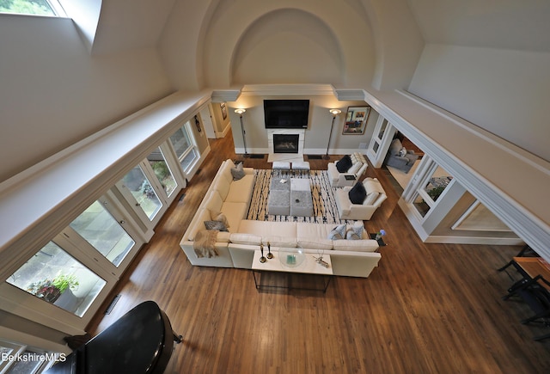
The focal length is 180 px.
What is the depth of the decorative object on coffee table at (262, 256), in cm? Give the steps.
Edges: (263, 244), (262, 263)
Real size ≈ 31.9 cm
Size in pixels = √((263 − 262)² + (263 − 244)²) = 19 px
Depth = focal length × real size / size in pixels = 180 × 31.9 / 19 = 302.2 cm
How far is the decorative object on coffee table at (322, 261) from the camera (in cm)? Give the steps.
Edges: (319, 251), (327, 268)
Real size ≈ 30.0 cm
Size in pixels = √((327 − 319)² + (268 − 251)²) = 19 px
Depth = focal length × real size / size in pixels = 180 × 30.0 / 19 = 284.2 cm
